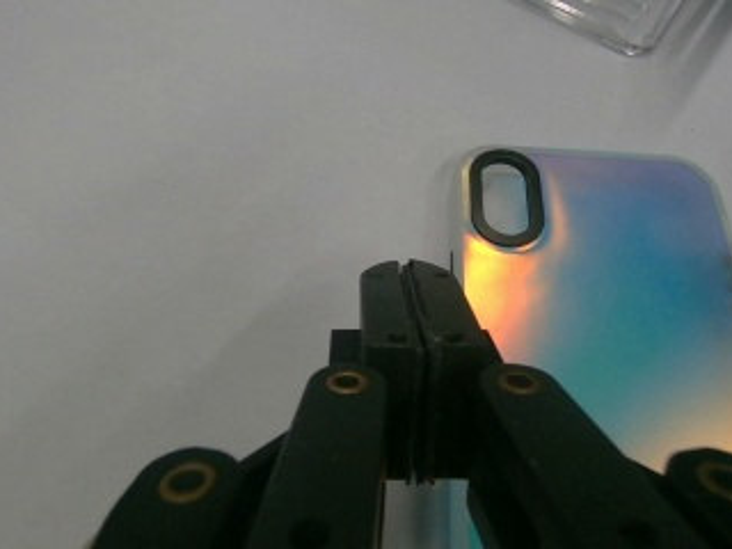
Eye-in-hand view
distance camera to the spot at <593, 74>: 17.4 centimeters.
the spot at <593, 74>–the spot at <172, 120> distance: 14.4 centimeters.
the spot at <156, 83> distance from lens: 16.4 centimeters.
camera range to the spot at <266, 67>: 17.0 centimeters.
the spot at <255, 44> distance from viewpoint: 17.4 centimeters.
distant one of the spot at <172, 120>, the spot at <458, 440>: The spot at <172, 120>.
